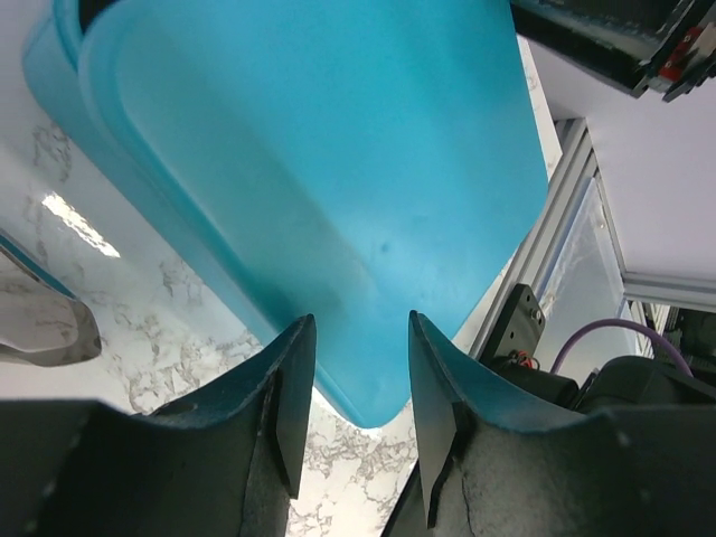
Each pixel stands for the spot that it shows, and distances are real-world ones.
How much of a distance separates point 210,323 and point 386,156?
0.109 m

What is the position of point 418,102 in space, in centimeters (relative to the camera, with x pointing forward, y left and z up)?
(15.8, -2.0, 6.1)

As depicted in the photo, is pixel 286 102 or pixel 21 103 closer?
pixel 286 102

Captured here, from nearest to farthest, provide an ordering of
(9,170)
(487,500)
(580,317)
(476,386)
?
(487,500) < (476,386) < (9,170) < (580,317)

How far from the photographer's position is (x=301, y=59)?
12.1cm

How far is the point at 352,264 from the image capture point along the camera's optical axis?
0.150 metres

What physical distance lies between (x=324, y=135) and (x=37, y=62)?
0.087 meters

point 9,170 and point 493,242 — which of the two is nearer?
point 9,170

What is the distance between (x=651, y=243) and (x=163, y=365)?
24.18 inches

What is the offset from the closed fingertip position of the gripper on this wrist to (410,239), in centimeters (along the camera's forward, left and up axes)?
(1.5, -1.9, 3.0)

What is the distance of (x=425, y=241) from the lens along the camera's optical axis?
17.0 cm

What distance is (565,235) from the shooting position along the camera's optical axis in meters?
0.462

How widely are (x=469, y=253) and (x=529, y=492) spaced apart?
0.479 feet

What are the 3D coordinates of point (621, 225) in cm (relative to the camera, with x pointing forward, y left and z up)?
(57.5, -34.0, 5.9)

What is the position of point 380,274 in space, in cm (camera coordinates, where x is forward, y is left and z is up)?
(15.8, -0.6, -0.2)

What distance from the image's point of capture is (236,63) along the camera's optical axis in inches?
4.28

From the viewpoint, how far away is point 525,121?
0.208 metres

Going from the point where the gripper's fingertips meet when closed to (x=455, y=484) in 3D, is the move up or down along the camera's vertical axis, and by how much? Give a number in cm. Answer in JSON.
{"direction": "down", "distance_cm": 1.7}

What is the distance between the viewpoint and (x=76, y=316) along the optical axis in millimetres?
159

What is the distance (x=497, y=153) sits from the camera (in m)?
0.195

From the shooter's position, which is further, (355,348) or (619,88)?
(619,88)

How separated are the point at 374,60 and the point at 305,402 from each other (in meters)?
0.108

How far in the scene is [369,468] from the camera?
28.7cm

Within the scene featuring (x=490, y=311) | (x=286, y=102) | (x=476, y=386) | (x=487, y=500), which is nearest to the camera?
(x=487, y=500)

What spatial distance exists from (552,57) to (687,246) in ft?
1.033

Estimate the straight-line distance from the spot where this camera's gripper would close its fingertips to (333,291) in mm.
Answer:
14

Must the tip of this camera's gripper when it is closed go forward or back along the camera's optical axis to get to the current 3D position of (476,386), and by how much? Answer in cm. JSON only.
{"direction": "back", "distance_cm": 6.4}
